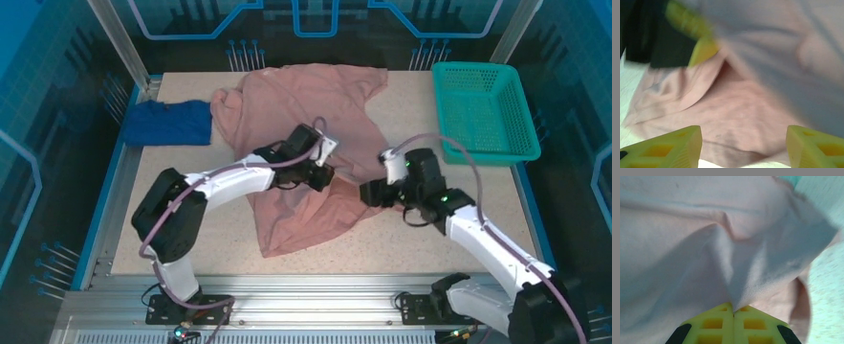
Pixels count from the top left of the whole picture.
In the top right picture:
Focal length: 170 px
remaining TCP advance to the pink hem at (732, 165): 7.2 cm
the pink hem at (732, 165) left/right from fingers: Left: 1.3 cm
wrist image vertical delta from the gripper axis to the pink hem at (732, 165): Down: 13.2 cm
